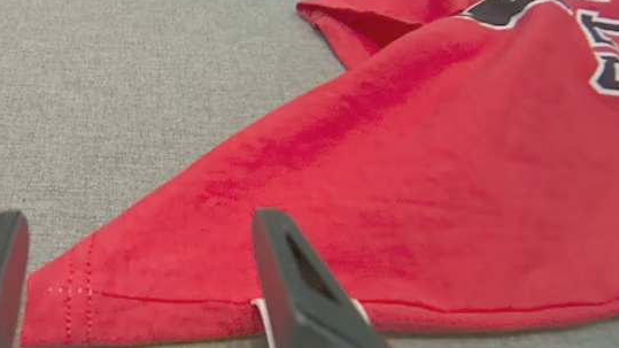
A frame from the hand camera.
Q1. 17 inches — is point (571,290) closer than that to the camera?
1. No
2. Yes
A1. 2.

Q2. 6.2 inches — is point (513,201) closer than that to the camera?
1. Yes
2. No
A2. 2.

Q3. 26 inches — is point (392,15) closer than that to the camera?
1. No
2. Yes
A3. 2.

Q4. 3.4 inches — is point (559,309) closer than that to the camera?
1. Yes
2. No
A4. 2.

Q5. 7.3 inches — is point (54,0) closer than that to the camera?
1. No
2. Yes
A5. 1.

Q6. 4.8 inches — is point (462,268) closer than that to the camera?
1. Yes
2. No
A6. 2.

